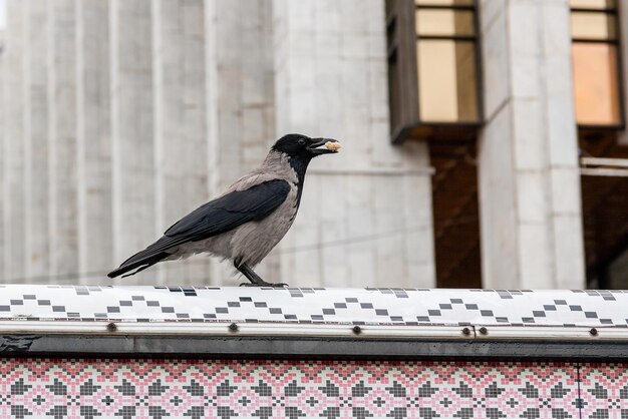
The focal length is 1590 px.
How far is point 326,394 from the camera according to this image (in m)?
4.56

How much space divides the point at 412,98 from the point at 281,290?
22.4 m

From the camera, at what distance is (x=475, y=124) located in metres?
27.2

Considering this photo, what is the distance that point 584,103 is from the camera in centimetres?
2711

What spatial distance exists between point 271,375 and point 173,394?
289 mm

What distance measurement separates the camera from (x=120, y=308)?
14.8 feet

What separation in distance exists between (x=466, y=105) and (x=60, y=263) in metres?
22.1

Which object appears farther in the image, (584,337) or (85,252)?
(85,252)

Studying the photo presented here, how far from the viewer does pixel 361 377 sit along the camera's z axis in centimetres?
459

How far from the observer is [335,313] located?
462 cm

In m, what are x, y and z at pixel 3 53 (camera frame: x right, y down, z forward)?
(-12.21, -6.13, 62.56)

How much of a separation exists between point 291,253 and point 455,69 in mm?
4212

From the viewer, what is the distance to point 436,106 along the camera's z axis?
2720 cm

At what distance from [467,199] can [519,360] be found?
1204 inches

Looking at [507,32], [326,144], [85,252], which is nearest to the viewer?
[326,144]

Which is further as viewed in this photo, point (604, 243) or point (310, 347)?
point (604, 243)

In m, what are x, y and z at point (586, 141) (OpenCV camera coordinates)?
(4.79, -1.19, 28.00)

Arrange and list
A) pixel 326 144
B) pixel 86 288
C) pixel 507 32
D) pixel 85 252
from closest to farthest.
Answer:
1. pixel 86 288
2. pixel 326 144
3. pixel 507 32
4. pixel 85 252

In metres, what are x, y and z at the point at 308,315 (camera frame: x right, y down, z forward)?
(-0.02, 0.31, 4.61)

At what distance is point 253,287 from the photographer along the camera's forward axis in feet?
15.6

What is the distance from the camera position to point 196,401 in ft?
14.7

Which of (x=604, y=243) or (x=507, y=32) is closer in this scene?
(x=507, y=32)

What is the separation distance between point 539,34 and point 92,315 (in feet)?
71.8
